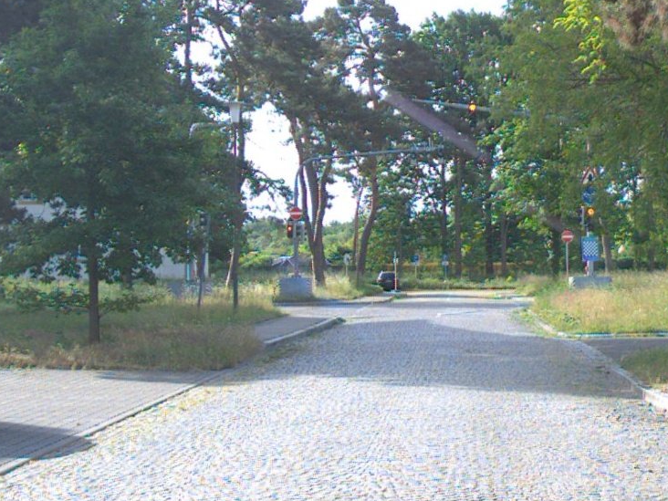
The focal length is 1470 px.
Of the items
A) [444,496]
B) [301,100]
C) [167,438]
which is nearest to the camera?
[444,496]

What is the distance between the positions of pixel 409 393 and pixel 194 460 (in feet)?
20.6

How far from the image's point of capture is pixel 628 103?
69.9ft

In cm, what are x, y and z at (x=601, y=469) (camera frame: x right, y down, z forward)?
(210, 164, 1138)

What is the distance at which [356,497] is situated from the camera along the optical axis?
32.8ft

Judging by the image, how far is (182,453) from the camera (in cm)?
1308

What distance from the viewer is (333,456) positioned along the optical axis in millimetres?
12165

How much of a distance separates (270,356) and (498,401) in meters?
10.2

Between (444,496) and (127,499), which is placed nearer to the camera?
(444,496)

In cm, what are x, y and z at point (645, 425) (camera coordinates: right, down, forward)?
(311, 167, 1449)

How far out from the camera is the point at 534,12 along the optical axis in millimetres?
23284

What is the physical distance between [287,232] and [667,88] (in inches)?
2071

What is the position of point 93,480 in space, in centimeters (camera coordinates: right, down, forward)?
(-186, 172, 1175)

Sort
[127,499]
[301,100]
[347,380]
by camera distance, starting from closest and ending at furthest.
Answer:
[127,499]
[347,380]
[301,100]

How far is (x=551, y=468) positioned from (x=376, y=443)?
2.33 m

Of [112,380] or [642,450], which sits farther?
[112,380]

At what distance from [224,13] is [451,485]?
230ft

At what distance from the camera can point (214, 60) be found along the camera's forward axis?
69918mm

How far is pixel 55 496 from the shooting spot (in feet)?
35.5

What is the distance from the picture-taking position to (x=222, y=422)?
15.7 m

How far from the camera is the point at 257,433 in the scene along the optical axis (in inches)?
575

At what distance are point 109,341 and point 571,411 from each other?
13.5 m

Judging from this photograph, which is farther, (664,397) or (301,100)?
(301,100)
